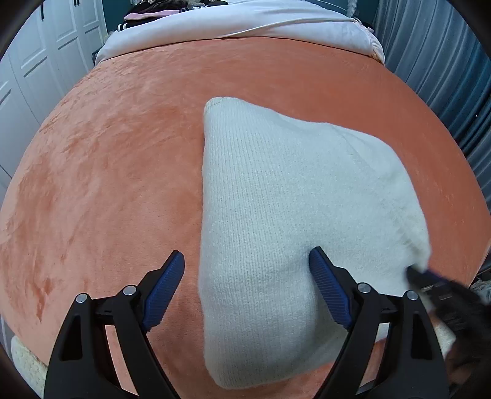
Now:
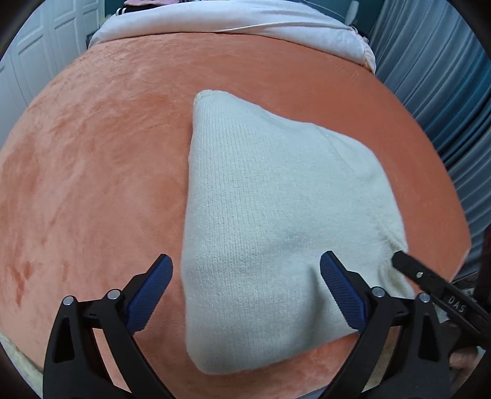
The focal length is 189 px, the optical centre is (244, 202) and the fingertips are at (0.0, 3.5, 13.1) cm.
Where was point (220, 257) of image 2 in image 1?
[236, 276]
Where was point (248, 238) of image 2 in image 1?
[265, 255]
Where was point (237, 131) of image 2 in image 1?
[250, 139]
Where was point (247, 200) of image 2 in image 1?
[263, 215]
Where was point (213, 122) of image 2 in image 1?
[224, 131]
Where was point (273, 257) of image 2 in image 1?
[291, 274]
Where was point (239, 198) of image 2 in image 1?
[255, 212]
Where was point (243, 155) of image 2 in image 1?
[256, 165]
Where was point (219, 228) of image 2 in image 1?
[235, 246]
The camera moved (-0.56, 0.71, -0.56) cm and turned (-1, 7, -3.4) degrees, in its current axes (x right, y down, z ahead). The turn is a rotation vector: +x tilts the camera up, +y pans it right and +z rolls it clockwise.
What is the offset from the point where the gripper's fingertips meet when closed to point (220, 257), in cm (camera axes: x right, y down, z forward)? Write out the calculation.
Match in image 1: (236, 276)
Lens distortion: too large to triangulate
Depth by eye: about 11.2 cm
Right of the camera = (x - centre x) * depth / focal length = (220 - 244) * 11.2 / 189 = -1.4 cm
Down from the camera = (y - centre y) * depth / focal length = (257 - 202) * 11.2 / 189 = 3.3 cm
From the fingertips = (right, down, depth) - fingertips = (-1.4, 3.3, 11.2) - (0.0, 3.5, 13.1) = (-1.4, -0.2, -1.9) cm
Between the fingers? yes
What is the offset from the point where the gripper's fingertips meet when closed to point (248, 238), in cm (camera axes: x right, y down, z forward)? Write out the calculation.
Match in image 1: (265, 255)
Lens distortion: too large to triangulate
Depth by eye: about 11.9 cm
Right of the camera = (x - centre x) * depth / focal length = (248 - 244) * 11.9 / 189 = 0.3 cm
Down from the camera = (y - centre y) * depth / focal length = (238 - 202) * 11.9 / 189 = 2.3 cm
From the fingertips = (right, down, depth) - fingertips = (0.3, 2.3, 11.9) - (0.0, 3.5, 13.1) = (0.3, -1.2, -1.2) cm
Between the fingers? maybe
